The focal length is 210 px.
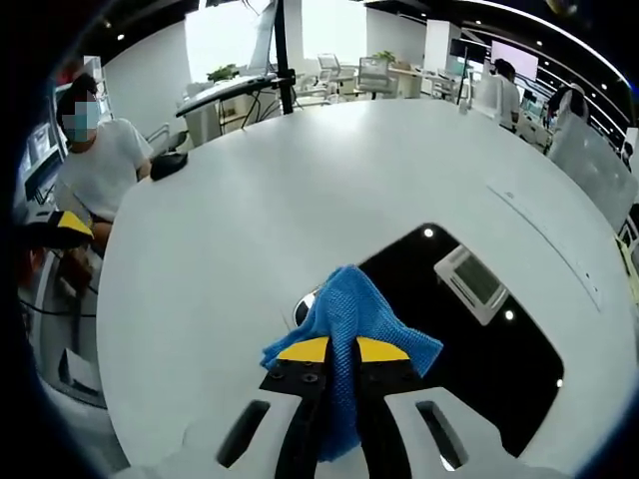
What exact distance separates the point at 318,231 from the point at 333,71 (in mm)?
4012

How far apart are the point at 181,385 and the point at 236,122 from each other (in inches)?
151.33

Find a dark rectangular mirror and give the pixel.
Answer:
(469, 339)

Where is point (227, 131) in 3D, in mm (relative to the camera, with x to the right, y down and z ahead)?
(-1608, -1754, 2674)

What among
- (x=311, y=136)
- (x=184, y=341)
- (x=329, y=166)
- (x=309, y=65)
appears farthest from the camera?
(x=309, y=65)

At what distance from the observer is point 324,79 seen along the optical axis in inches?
117.09

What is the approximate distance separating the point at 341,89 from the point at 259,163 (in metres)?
3.936

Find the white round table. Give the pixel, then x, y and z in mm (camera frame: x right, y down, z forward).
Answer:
(230,230), at (-108, -14, 211)

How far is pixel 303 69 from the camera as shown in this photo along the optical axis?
10.268ft

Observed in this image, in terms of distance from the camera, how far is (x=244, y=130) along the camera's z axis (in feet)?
1.393

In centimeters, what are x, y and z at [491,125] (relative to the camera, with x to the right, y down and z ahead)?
(60.6, -44.3, 52.0)

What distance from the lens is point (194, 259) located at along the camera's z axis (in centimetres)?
18.7

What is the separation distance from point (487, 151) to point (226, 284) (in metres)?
0.538

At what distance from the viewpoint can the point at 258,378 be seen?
120mm

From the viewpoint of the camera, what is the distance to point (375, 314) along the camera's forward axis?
12.0 cm

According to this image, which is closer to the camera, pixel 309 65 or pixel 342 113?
pixel 342 113

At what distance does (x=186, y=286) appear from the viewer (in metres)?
0.167

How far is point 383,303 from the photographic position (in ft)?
0.411

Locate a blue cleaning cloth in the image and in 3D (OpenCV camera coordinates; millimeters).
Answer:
(347, 319), at (10, 44, 115)

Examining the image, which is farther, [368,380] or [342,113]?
[342,113]

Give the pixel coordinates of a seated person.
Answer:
[95,160]
